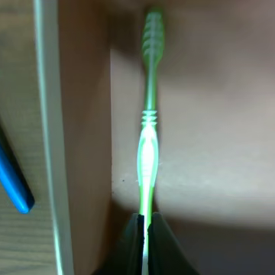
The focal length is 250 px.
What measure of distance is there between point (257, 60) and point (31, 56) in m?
0.145

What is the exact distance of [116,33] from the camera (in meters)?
0.154

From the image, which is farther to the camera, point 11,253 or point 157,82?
point 11,253

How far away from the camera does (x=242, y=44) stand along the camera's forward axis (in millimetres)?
148

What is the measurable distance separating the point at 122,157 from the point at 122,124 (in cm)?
2.5

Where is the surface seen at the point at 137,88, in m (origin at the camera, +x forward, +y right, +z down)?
(0.163, 0.000, -0.032)

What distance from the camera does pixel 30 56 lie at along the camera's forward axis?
0.544 feet

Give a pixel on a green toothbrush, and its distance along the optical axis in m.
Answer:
(150, 114), 0.163 m

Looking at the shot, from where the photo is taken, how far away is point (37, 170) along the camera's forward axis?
19.1 centimetres

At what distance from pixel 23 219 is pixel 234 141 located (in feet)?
0.579

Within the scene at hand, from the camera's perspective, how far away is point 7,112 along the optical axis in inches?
7.08

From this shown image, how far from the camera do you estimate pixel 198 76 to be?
156mm

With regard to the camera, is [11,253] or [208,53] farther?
[11,253]

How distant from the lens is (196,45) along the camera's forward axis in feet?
0.496

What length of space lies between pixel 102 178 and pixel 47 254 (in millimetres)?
102

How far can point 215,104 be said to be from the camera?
0.160 meters

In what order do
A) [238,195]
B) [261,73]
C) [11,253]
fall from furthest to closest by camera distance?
[11,253], [238,195], [261,73]

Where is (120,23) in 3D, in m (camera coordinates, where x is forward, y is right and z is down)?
(0.153, -0.011, -0.070)
